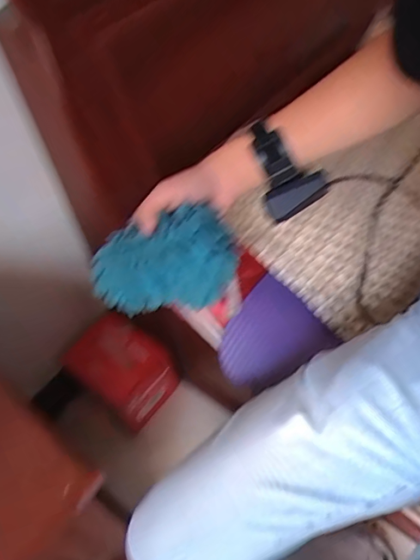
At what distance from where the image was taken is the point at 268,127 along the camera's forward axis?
44.2 centimetres

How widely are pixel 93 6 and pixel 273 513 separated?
596 mm

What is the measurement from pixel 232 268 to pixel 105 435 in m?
0.72

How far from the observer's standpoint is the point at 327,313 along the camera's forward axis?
0.60 metres

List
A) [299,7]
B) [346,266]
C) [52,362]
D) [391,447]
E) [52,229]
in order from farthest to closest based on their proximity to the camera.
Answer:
[299,7] → [52,362] → [52,229] → [346,266] → [391,447]

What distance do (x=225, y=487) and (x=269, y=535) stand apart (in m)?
0.06

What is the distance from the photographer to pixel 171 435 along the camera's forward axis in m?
1.10

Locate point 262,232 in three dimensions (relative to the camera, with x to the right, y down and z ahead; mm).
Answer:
(74, -67, 618)

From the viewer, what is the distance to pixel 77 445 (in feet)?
3.19

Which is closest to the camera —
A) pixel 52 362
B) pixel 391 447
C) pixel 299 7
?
pixel 391 447

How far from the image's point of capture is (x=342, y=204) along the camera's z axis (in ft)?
1.98

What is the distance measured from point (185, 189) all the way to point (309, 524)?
0.36 metres

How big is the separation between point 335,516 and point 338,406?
118 millimetres

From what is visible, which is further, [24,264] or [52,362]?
[52,362]

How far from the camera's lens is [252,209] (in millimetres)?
630

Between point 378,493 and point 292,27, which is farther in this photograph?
point 292,27

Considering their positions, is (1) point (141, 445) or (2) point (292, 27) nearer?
(1) point (141, 445)

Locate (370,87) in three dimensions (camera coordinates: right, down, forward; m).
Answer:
(0.149, -0.179, 0.413)

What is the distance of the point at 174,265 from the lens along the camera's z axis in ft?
1.42

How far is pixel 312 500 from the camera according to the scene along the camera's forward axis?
0.42 m

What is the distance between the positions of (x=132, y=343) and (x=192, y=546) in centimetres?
51.9

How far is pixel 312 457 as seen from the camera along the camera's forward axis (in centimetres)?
42.1

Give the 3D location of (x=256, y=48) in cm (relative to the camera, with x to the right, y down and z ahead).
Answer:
(11.6, -57.7, 110.6)
